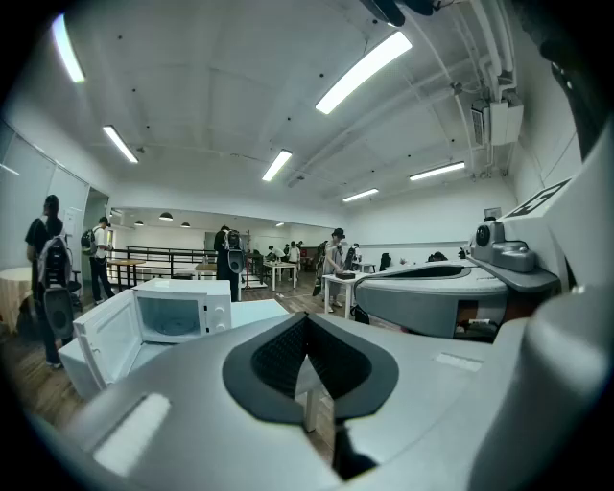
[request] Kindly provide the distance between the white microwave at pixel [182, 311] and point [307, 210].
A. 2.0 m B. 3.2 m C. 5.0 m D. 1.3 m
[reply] C
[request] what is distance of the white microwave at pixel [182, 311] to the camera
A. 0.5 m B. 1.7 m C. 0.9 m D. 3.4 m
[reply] A
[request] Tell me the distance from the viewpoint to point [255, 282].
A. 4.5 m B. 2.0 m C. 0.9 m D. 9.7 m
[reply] A
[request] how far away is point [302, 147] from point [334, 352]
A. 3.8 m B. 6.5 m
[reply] A
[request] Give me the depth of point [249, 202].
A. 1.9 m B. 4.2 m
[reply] B
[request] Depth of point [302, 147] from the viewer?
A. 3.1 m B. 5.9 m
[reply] A
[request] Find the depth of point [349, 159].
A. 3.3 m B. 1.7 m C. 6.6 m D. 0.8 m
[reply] A
